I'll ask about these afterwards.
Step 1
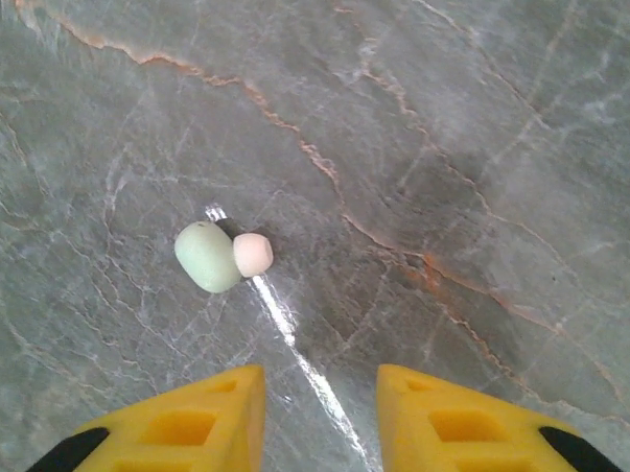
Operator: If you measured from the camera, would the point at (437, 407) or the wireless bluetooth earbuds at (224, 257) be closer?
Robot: point at (437, 407)
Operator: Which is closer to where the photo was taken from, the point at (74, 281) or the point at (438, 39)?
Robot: point at (438, 39)
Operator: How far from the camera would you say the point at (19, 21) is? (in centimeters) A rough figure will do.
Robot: 14
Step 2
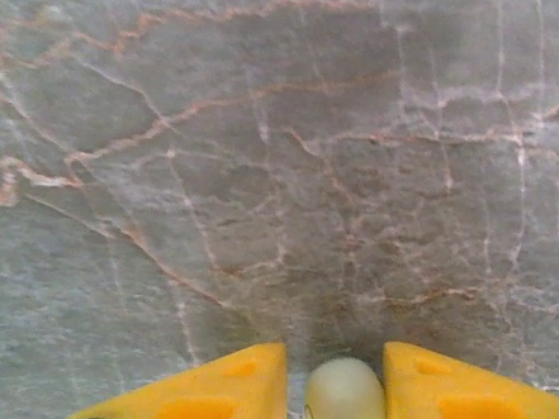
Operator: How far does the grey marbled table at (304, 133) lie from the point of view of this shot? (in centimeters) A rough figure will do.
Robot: 8
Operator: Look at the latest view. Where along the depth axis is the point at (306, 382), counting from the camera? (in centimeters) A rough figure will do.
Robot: 10
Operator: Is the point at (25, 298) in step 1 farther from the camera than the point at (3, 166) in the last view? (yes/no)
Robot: yes
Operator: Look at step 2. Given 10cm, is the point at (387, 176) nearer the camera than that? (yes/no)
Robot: yes
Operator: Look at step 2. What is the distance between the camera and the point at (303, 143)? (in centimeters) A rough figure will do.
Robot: 8
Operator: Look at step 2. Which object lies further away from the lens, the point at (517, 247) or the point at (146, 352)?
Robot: point at (146, 352)
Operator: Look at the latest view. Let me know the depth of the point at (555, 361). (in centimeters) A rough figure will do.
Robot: 9
